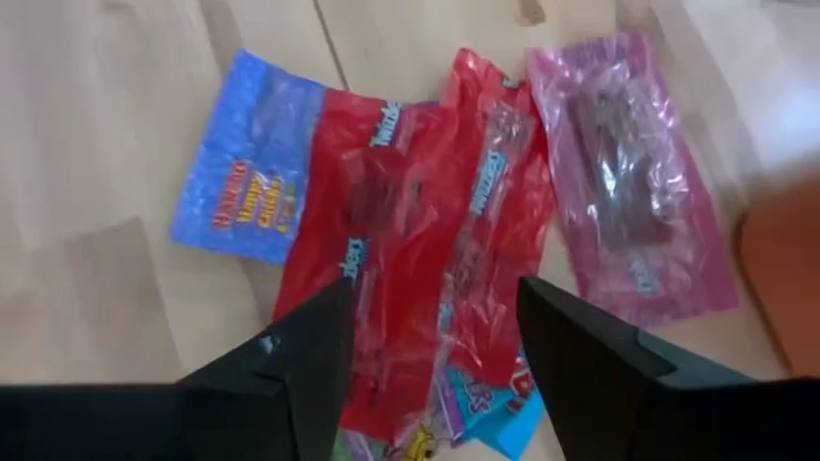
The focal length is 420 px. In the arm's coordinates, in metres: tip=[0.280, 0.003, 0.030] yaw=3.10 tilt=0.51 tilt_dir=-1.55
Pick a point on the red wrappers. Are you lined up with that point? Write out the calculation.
Red wrappers: pixel (410, 258)
Spot straight below the gripper: (444, 298)
Gap right in the image ≈ -0.011 m
Gap up in the image ≈ 0.013 m
Image right, in the arm's axes = (cos(yaw), sin(yaw)) = (cos(3.10), sin(3.10)) = (-0.999, 0.042)
Image up, in the arm's axes = (-sin(yaw), cos(yaw)) = (-0.042, -0.999)
Move = gap right * image right + gap up * image up = -0.011 * (-0.999, 0.042) + 0.013 * (-0.042, -0.999) = (0.010, -0.013) m
Goal = tip + move = (0.280, 0.003) + (0.010, -0.013) = (0.290, -0.010) m
Distance to move = sqrt(0.010^2 + (-0.013)^2) = 0.016 m
Lined up (within 0.02 m)? 0.016 < 0.02, so yes
